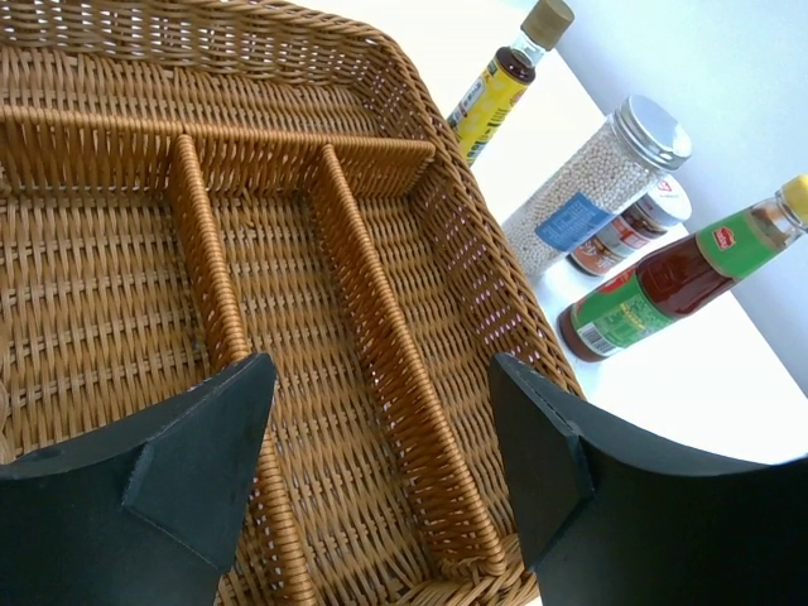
Prompt: Which is closest to the gripper fingers — the small jar at [640, 144] or the yellow-capped sauce bottle at [484, 107]? Reply in plain English.
Response: The answer is the small jar.

Prompt: Robot, how far are your fingertips from the yellow cap at [796, 190]? (in mm) Reply in plain English.
Response: About 283 millimetres straight-line.

Prompt: to reach the red-labelled bottle at [663, 289] do the jaws go right? Return a boolean.
Response: true

Prompt: Along the gripper's forward direction, how far do the fingertips have left to the red-labelled bottle at [663, 289]? (in mm) Reply in plain English.
Response: Roughly 144 millimetres ahead of the tips.

